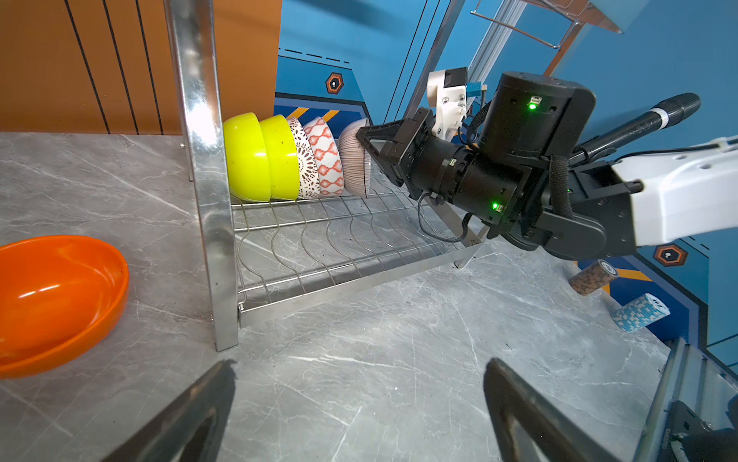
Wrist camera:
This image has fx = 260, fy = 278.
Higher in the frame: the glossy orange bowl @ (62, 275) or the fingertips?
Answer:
the glossy orange bowl @ (62, 275)
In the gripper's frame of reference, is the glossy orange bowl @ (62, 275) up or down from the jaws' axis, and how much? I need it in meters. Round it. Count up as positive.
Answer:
-0.05
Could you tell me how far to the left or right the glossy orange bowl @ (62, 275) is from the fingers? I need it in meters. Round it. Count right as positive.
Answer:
-0.27
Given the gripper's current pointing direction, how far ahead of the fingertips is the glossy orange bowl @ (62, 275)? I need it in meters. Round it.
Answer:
0.13
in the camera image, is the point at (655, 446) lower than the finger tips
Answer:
yes
